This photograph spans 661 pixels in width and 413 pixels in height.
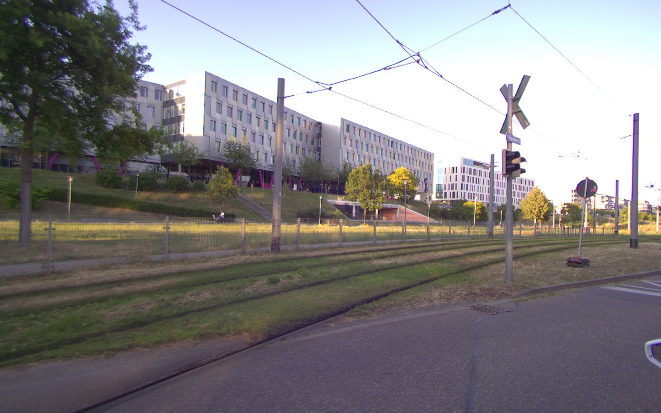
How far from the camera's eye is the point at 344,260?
399 inches

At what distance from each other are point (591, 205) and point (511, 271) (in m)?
39.1

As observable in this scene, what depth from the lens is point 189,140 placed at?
2392 inches

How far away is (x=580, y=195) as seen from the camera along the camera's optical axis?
36.4 ft

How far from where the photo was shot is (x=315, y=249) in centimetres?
1276

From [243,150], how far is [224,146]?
422cm

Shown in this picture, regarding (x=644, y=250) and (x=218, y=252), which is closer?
(x=218, y=252)

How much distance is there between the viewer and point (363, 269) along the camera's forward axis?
28.0 ft

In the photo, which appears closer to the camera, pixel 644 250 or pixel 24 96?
pixel 24 96

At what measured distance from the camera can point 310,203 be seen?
65.4 metres

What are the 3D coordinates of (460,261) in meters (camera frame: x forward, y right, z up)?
(10.57, 3.96, -1.58)

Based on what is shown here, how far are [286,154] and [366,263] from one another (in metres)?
67.0

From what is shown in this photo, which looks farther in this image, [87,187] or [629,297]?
[87,187]

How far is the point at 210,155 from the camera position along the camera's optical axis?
219 feet

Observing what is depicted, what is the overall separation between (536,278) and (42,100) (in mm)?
14916

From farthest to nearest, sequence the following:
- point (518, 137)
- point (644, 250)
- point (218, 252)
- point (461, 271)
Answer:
point (644, 250) → point (218, 252) → point (461, 271) → point (518, 137)

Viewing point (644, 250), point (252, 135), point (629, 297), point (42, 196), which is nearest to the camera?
point (629, 297)

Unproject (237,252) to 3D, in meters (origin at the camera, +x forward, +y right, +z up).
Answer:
(11.30, -3.18, -1.38)

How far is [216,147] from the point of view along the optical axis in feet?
223

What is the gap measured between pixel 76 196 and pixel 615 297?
50231 mm

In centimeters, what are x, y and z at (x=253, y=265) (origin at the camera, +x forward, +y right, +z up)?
(878, -206, -142)

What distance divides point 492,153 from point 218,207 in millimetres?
39444

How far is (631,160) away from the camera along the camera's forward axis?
19.8m
